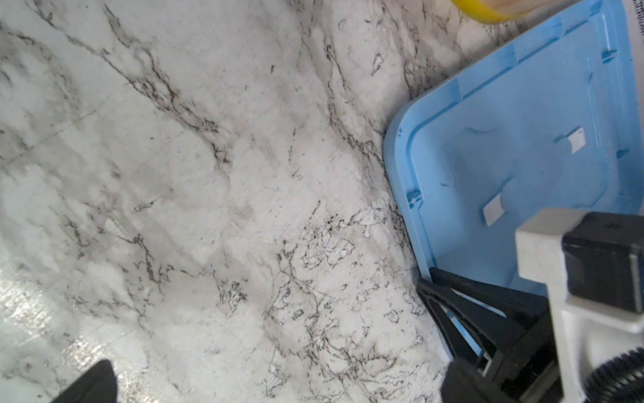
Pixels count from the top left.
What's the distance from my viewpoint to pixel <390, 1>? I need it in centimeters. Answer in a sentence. Relative to the camera, pixel <390, 1> sits at a depth of 25.1 centimeters.
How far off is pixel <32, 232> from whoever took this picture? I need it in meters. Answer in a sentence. From the viewpoint of this photo, pixel <32, 232> is 0.152 meters away.
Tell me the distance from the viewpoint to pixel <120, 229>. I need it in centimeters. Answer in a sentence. From where the picture was taken, pixel <120, 229> is about 17.3 centimeters away.
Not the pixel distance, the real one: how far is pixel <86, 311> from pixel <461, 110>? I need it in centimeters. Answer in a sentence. The 3D distance between pixel <86, 311> and pixel <461, 110> comes to 30.0 centimeters.
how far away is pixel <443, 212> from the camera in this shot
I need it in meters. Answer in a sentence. The depth of pixel <443, 212> is 0.294 meters.
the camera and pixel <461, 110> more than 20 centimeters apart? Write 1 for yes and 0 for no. 1
